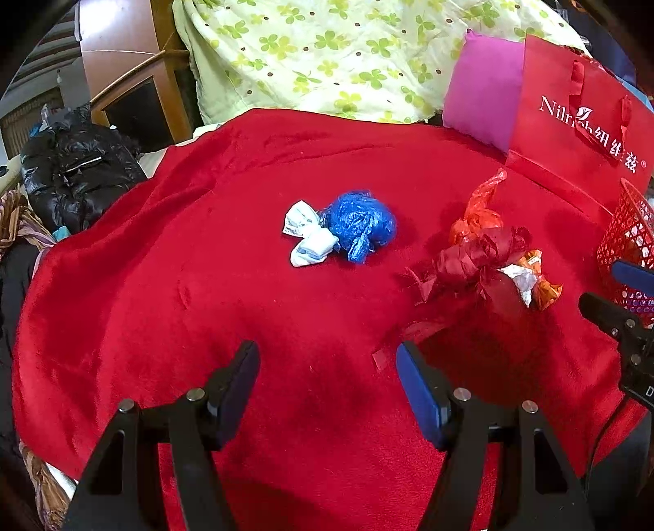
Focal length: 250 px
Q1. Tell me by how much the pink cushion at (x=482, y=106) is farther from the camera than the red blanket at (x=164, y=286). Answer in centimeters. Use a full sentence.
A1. Behind the red blanket at (x=164, y=286), at a greater camera distance, sits the pink cushion at (x=482, y=106), by 13.5 centimetres.

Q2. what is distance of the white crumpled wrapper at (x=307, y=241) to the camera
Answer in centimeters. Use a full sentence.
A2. The distance from the camera to the white crumpled wrapper at (x=307, y=241) is 25.7 centimetres.

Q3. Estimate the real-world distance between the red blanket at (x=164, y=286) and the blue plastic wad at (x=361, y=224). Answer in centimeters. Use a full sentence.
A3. The real-world distance between the red blanket at (x=164, y=286) and the blue plastic wad at (x=361, y=224) is approximately 26.9 centimetres.

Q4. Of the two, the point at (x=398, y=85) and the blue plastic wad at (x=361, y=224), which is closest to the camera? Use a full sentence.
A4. Of the point at (x=398, y=85) and the blue plastic wad at (x=361, y=224), the lower depth value goes to the blue plastic wad at (x=361, y=224).

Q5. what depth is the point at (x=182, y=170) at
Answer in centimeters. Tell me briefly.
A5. The depth of the point at (x=182, y=170) is 44.7 centimetres.

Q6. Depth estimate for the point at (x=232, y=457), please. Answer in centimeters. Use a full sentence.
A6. The point at (x=232, y=457) appears at a camera distance of 16.1 centimetres.

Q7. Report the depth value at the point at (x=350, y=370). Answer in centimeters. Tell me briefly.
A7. The depth of the point at (x=350, y=370) is 19.6 centimetres.

